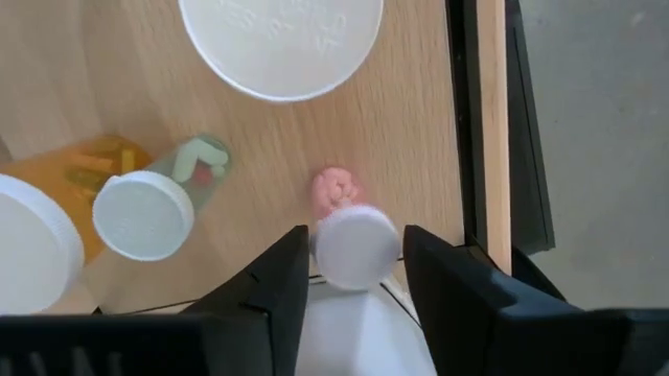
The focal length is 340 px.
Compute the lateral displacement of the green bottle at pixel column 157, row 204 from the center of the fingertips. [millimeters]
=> About 63 mm to the left.
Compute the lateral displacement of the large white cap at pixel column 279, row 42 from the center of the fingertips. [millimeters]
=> About 23 mm to the left.
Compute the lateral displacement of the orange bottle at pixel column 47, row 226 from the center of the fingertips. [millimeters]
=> About 92 mm to the left.
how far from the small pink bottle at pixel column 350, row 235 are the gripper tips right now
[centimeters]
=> The gap is 1.0 cm.
